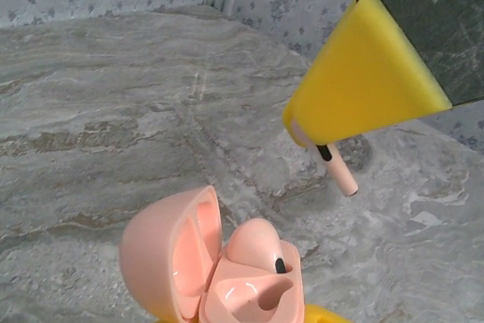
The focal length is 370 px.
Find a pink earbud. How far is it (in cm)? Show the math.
Pixel: (254, 244)
Endpoints: (231, 236), (280, 248)
Size in the image = √((280 - 231)² + (248 - 236)²) = 50 px
Physical size ≈ 1.1 cm
Depth = focal length · physical size / size in the image = 370 · 1.1 / 50 = 8.1 cm
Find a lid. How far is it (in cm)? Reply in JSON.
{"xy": [171, 244], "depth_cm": 6.2}
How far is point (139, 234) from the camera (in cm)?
6.5
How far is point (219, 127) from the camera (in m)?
0.39
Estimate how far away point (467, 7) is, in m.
0.07
